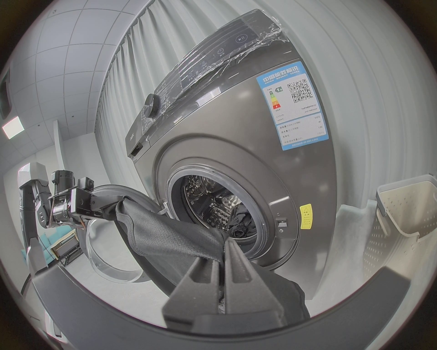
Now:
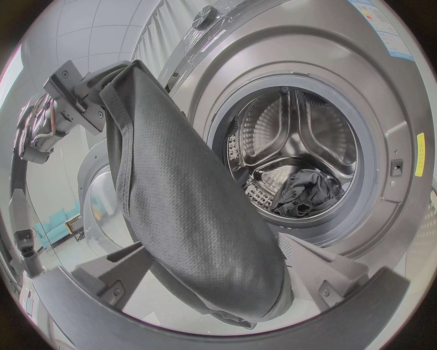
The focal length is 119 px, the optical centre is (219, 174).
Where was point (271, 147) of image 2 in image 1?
hidden
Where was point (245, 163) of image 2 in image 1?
[208, 190]
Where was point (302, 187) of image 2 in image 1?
[243, 214]
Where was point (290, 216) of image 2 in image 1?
[234, 236]
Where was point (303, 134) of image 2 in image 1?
hidden
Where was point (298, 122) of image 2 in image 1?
hidden
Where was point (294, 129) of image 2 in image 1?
hidden
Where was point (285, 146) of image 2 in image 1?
hidden
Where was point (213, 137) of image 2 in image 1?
[171, 193]
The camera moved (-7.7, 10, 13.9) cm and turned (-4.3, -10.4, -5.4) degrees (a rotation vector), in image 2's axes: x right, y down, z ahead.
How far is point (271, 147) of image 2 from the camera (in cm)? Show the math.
Same point in image 1: hidden, so can't triangulate
Estimated depth ≈ 45.1 cm
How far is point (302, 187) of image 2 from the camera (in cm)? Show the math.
Same point in image 1: (243, 214)
Lens distortion: too large to triangulate
Estimated depth ≈ 29.3 cm
